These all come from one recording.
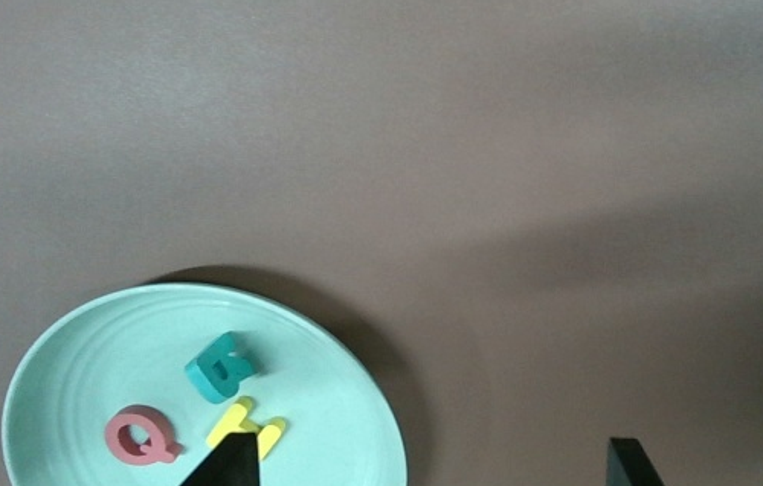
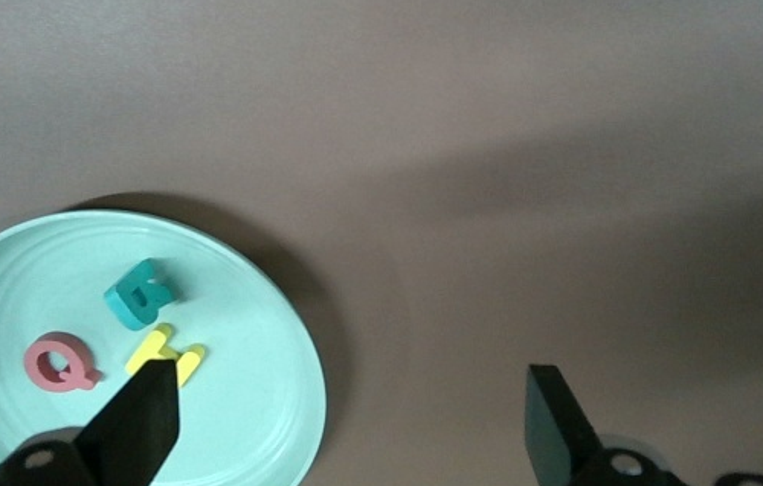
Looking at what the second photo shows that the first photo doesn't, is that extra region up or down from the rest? down
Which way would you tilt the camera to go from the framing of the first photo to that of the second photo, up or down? down
